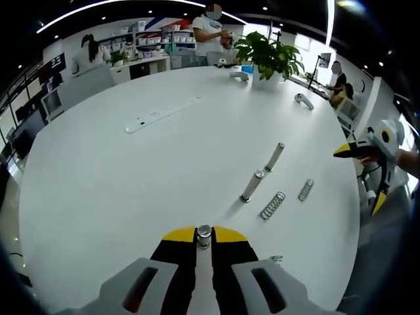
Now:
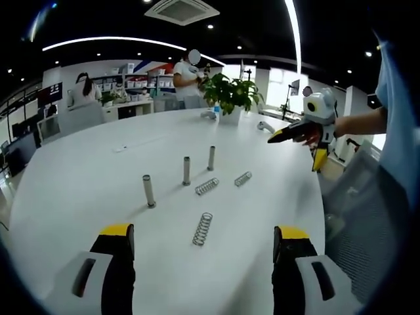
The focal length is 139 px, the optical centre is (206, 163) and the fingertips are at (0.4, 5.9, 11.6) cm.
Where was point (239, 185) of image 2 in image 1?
[304, 199]
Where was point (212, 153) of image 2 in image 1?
[277, 153]
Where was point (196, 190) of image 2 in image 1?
[261, 214]
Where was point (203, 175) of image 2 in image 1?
[262, 181]
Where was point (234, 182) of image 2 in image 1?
[298, 196]
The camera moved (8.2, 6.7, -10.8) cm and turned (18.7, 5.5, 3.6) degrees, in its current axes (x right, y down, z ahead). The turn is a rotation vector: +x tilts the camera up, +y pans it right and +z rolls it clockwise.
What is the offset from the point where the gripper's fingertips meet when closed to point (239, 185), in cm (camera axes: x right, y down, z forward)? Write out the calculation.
Same point in image 1: (304, 199)
Lens distortion: too large to triangulate
Estimated depth: about 28.6 cm
Right of the camera: about 7.0 cm
Down from the camera: about 4.6 cm
From the fingertips = (right, down, depth) - fingertips = (7.0, 4.6, 28.6) - (0.4, 5.9, 11.6) = (6.6, -1.3, 17.0) cm
Between the fingers? no
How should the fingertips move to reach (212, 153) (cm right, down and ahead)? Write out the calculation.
Same point in image 1: (277, 153)
Lens distortion: too large to triangulate
Estimated depth: about 31.6 cm
Right of the camera = (x - centre x) * depth / focal length = (212 - 206) * 31.6 / 139 = 1.4 cm
Down from the camera = (y - centre y) * depth / focal length = (153 - 163) * 31.6 / 139 = -2.3 cm
From the fingertips = (right, down, depth) - fingertips = (1.4, -2.3, 31.6) - (0.4, 5.9, 11.6) = (1.0, -8.2, 20.0) cm
Between the fingers? no
